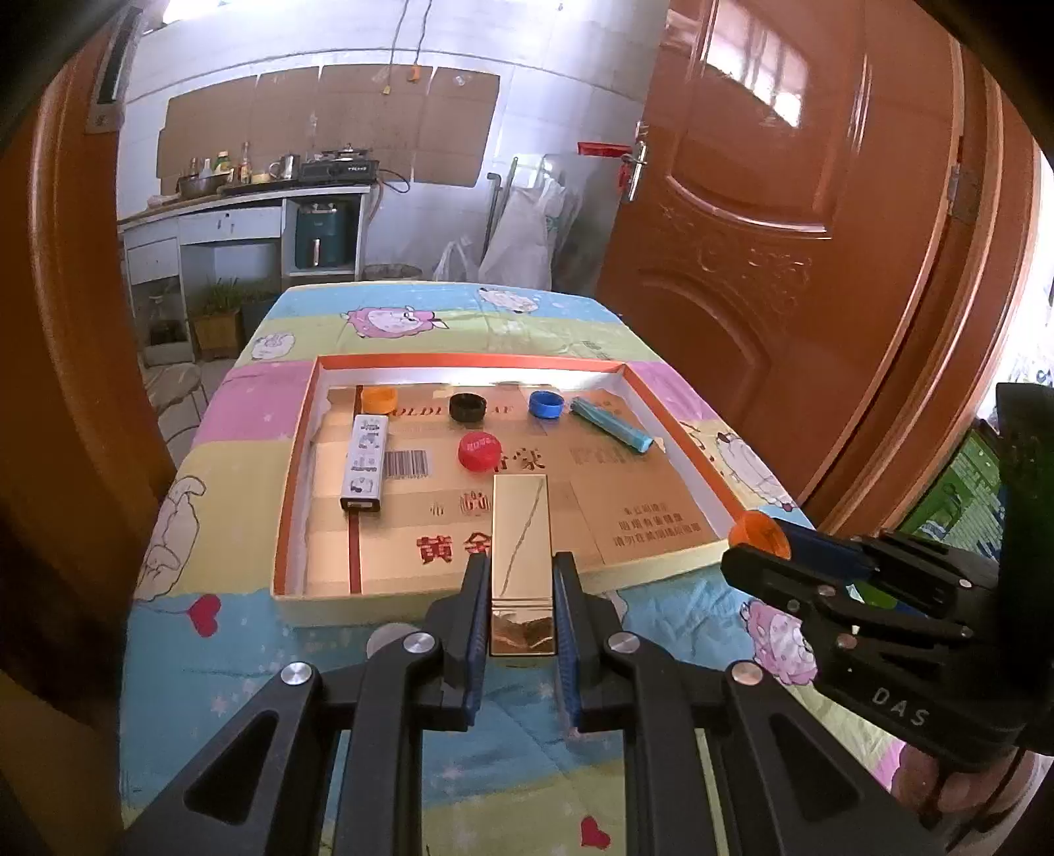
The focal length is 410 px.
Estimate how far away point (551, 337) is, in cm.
50.1
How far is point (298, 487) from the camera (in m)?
0.22
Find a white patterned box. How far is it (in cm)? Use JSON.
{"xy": [365, 462], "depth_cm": 24.4}
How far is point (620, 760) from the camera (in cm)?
15.1
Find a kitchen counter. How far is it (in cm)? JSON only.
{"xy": [250, 197], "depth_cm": 101.0}
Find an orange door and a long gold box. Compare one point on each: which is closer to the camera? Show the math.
Orange door: pixel (791, 197), depth: about 47.3 cm
Long gold box: pixel (522, 533), depth: about 11.9 cm
Comparison: 11.9 < 47.3
Closer: long gold box
